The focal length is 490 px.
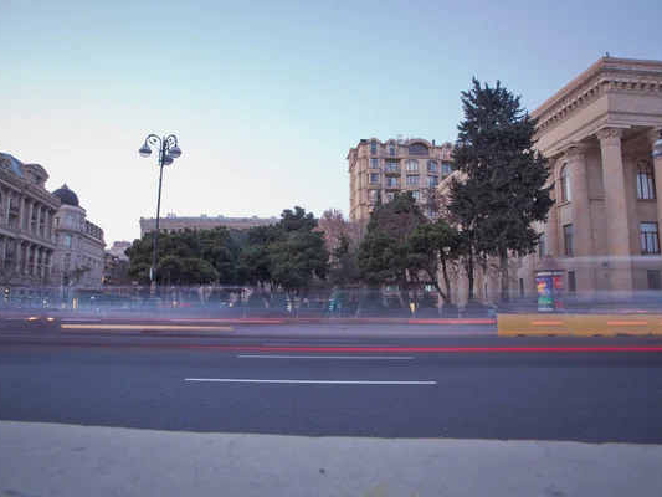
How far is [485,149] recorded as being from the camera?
30.7 m

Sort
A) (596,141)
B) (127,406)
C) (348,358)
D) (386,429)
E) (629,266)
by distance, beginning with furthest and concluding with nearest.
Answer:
(596,141) → (629,266) → (348,358) → (127,406) → (386,429)

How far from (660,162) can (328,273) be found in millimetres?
24330

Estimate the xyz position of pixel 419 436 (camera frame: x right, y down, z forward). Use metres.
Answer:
(0.80, 1.70, 4.47)

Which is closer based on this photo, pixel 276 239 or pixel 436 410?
pixel 436 410

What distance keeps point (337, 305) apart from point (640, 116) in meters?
22.7

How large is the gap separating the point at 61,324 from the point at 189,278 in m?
25.1

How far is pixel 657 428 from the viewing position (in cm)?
489

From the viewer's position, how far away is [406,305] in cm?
3257

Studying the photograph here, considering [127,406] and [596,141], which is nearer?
[127,406]

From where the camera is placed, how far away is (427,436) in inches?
176

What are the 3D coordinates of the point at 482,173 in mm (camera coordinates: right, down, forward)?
(9500, -4712, 31105)

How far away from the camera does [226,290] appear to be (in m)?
34.2

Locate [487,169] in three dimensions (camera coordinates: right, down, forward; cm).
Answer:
(972, -490, 3081)

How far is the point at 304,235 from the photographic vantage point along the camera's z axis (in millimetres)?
39006

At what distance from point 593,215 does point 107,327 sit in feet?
103

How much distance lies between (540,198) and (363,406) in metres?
28.1

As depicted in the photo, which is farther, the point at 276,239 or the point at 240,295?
the point at 276,239

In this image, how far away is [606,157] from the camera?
3180 cm

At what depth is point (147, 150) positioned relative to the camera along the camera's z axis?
23209mm

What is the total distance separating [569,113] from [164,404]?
121 ft

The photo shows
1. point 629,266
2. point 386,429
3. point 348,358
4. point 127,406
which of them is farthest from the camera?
point 629,266

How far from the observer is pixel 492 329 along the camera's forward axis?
65.6 feet
